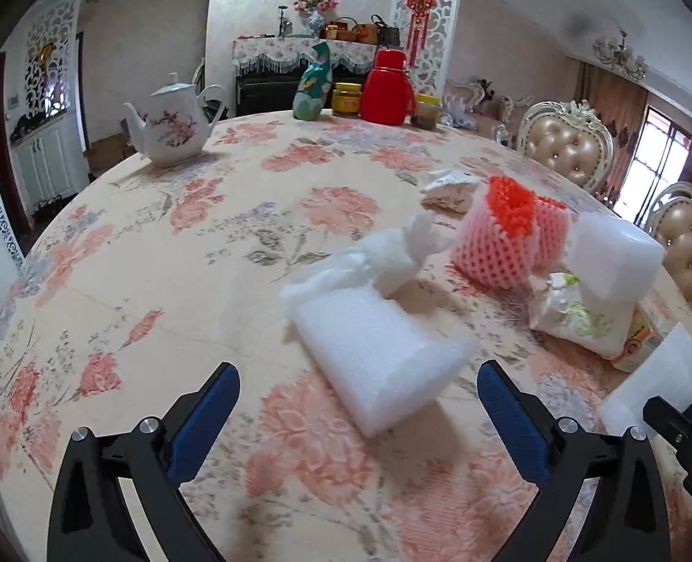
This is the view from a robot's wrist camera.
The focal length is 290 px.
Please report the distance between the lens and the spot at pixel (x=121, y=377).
14.0 centimetres.
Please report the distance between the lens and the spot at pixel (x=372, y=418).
12.2 centimetres.
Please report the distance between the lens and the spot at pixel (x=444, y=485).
11.6 centimetres.
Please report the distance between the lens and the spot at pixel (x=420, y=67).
200.8 centimetres.
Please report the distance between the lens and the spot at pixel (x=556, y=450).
5.3 centimetres.
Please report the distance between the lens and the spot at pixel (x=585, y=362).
17.7 centimetres.
